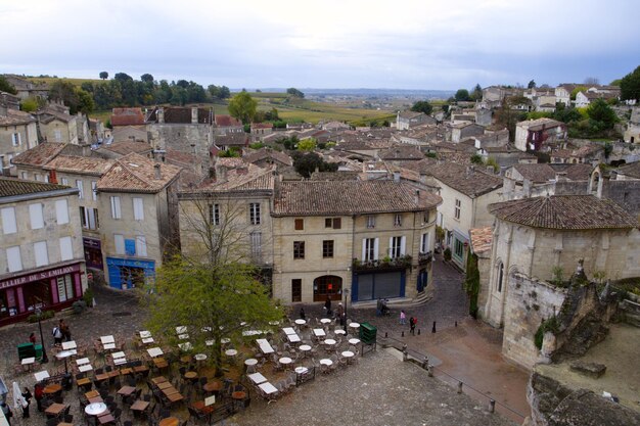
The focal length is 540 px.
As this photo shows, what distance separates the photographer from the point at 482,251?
32.9 m

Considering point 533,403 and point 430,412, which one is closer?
point 533,403

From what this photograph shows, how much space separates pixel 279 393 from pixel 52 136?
56.5m

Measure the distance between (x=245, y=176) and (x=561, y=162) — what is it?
196 ft

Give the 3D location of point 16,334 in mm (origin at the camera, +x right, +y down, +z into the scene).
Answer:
(-16489, 6618, 29172)

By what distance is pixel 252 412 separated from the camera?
22.1 meters

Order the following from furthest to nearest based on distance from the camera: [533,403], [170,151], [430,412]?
[170,151]
[430,412]
[533,403]

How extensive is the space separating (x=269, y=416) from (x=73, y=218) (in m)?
18.5

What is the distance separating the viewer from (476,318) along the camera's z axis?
33188 millimetres

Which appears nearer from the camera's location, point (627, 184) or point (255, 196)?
point (255, 196)

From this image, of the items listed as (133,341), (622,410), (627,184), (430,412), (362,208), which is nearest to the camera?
(622,410)

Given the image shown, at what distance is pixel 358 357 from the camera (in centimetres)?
2730

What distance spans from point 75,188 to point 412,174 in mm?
34079

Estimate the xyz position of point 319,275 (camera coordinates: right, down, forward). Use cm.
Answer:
(-3, 404, 3472)

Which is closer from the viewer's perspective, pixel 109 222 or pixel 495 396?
pixel 495 396

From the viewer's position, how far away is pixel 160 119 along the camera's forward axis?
76.5m

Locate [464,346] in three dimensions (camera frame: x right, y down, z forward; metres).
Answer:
(7.93, 7.34, 29.39)

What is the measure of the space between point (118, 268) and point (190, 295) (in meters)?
15.9

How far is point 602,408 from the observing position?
12.6 m

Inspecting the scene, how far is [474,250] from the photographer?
109 feet

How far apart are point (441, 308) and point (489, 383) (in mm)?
10414

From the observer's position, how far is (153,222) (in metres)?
34.5

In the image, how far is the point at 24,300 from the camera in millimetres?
31047
